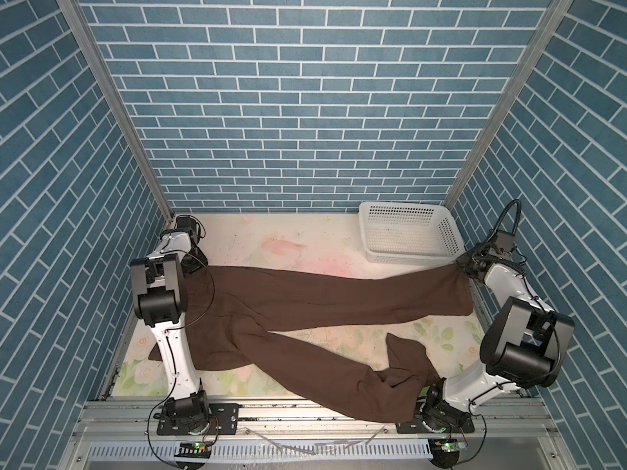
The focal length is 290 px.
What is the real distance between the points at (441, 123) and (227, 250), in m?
0.878
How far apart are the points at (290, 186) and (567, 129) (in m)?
0.821
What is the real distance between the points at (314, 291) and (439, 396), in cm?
45.2
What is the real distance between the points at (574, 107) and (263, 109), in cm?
80.8
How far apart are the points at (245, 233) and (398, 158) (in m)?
0.655
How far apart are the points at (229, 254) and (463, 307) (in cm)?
81.8
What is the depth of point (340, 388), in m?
0.789
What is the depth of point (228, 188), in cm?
116.7
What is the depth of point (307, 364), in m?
0.809
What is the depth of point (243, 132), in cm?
98.5
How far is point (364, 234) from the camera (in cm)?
104.0
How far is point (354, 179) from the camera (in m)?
1.132
